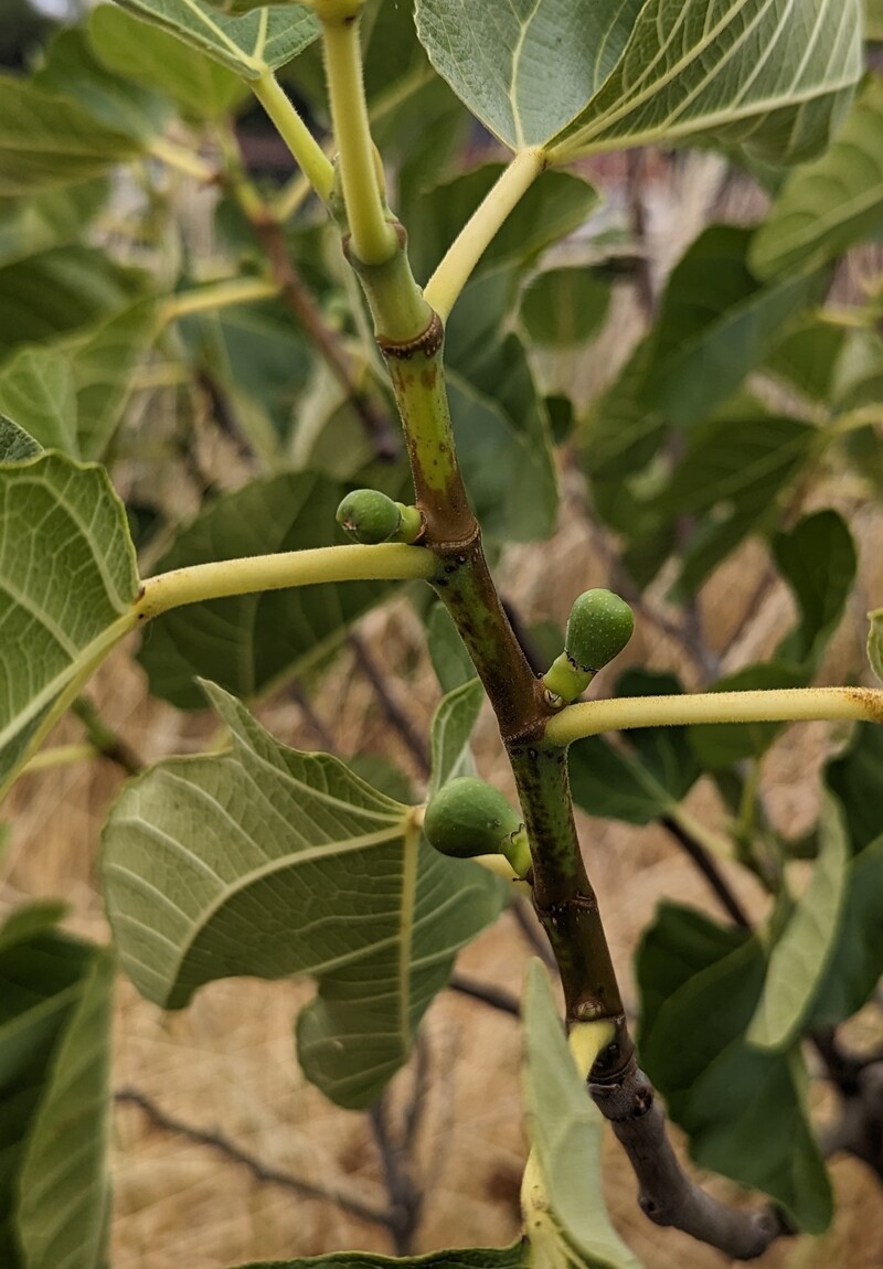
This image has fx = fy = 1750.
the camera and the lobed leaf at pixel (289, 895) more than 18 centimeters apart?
yes
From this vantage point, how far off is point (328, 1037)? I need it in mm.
~368 millimeters
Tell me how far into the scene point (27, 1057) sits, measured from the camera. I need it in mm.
~477 millimeters
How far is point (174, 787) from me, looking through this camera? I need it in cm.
~32.5 centimeters
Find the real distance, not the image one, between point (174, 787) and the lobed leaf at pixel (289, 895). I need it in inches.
~1.2 inches
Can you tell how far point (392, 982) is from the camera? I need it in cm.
~35.2 centimeters
